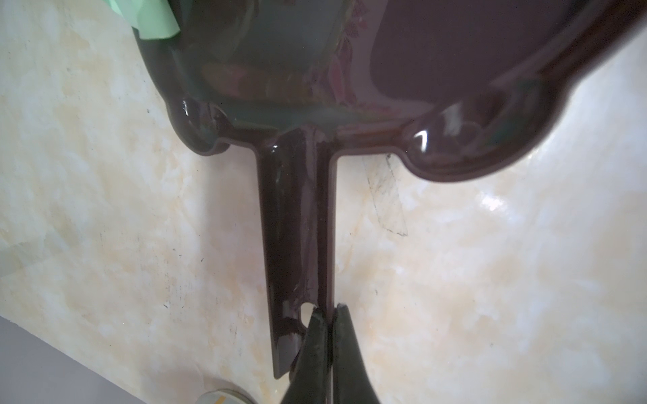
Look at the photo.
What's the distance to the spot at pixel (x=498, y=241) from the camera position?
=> 9.8 cm from the camera.
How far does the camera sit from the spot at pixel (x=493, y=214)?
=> That's 9.6 cm.
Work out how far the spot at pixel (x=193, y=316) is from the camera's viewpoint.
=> The spot at pixel (x=193, y=316) sits about 16.9 cm away.
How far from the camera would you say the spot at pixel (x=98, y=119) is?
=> Estimated at 14.0 cm.
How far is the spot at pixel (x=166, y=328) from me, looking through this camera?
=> Depth: 18.3 cm.
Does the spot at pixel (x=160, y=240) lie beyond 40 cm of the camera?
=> No.
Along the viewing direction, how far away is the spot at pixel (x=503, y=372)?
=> Estimated at 11.5 cm.
